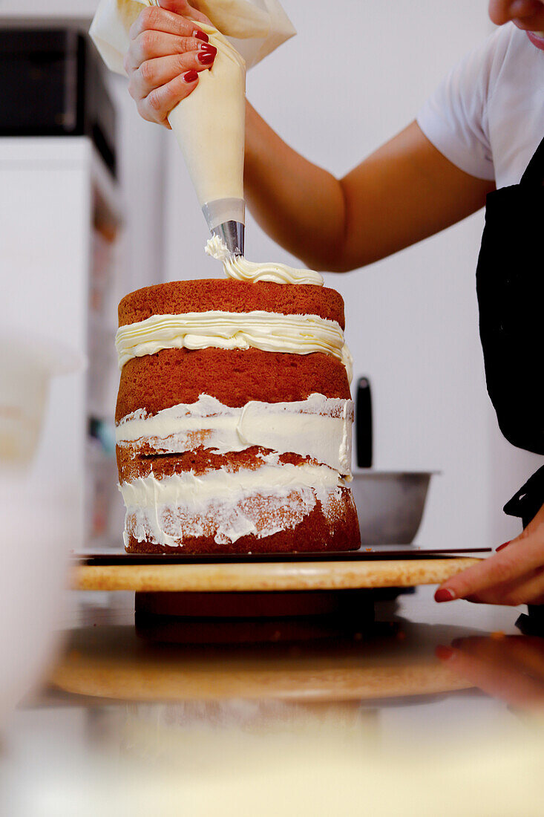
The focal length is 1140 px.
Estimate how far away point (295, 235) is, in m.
1.273
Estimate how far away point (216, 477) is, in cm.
88.5
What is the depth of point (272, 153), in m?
1.174
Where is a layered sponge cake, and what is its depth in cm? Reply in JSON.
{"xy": [234, 419], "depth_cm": 89.1}
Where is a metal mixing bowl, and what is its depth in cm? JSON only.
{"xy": [390, 505], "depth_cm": 114.3}
